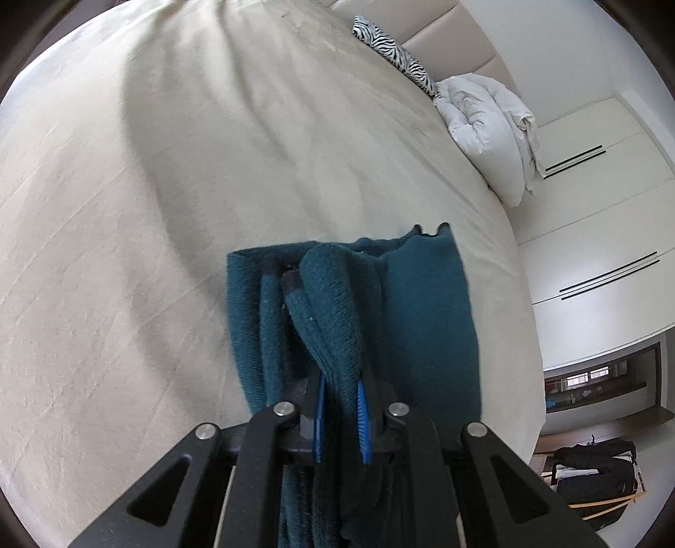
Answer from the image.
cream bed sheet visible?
Yes
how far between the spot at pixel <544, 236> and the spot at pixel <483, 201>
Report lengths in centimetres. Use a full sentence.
The real-world distance between the spot at pixel <544, 236> and the spot at pixel <483, 201> is approximately 128.1 cm.
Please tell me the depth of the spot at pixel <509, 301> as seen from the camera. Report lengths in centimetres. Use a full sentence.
The spot at pixel <509, 301> appears at a camera distance of 62.1 cm.
